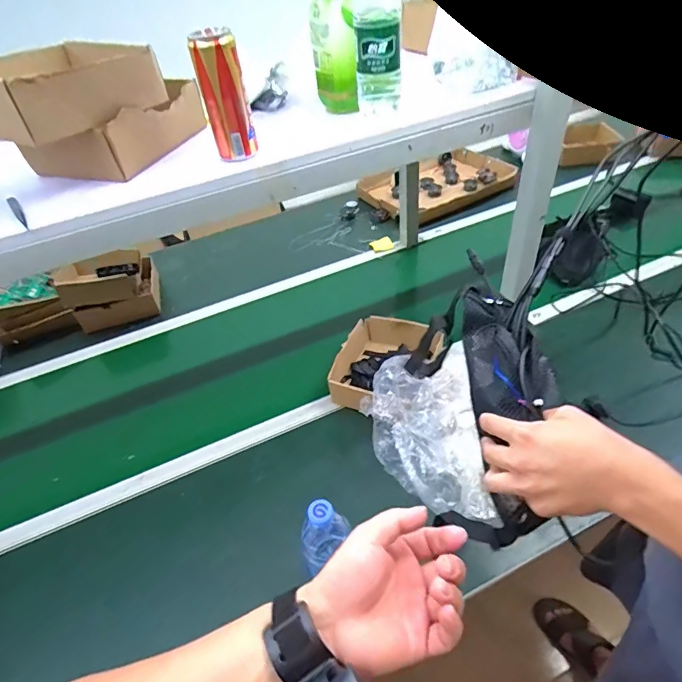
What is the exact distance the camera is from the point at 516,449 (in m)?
0.411

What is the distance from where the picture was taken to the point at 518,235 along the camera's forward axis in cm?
84.3

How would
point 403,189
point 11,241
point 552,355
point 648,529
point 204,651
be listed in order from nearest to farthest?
1. point 204,651
2. point 648,529
3. point 11,241
4. point 552,355
5. point 403,189

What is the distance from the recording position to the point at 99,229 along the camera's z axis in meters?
0.548

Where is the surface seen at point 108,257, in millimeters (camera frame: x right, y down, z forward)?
(-609, -218, 1183)

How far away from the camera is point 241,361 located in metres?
1.054

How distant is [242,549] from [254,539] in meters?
0.025

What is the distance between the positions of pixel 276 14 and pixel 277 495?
117.3 cm

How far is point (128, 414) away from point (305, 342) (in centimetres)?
42.2

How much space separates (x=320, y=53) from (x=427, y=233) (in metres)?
0.775

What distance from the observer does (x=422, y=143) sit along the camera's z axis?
69.3 centimetres

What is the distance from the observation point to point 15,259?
0.524 meters

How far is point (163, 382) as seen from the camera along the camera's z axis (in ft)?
3.260

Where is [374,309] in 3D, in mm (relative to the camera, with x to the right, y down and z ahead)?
(101, -95, 1346)

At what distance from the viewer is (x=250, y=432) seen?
35.27 inches

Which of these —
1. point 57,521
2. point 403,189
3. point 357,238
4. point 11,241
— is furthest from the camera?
point 357,238

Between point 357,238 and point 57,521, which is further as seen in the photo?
point 357,238

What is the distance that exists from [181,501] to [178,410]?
9.38 inches

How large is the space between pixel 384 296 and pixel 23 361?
0.974 metres

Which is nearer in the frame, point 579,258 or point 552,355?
point 552,355

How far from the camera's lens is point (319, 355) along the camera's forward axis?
44.89 inches

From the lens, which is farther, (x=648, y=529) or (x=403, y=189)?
(x=403, y=189)

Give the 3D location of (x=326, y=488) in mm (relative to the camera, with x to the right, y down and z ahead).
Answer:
(-26, 273, 835)
